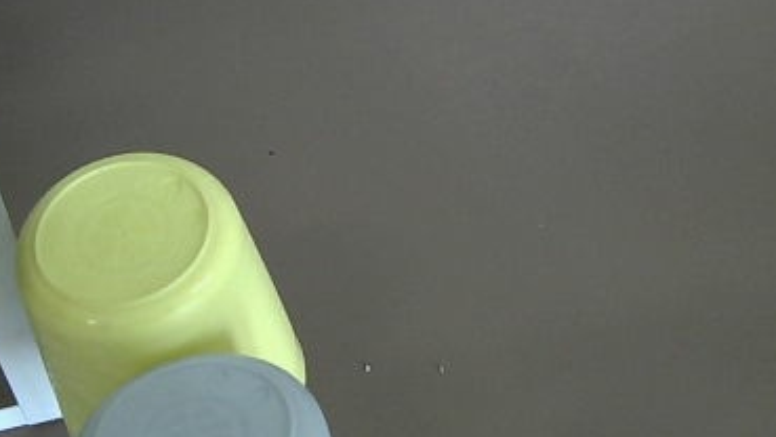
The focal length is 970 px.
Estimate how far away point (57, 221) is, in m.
0.243
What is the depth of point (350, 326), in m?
0.407
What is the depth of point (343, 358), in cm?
39.8
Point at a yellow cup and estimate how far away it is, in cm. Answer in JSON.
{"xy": [141, 269], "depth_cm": 23.3}
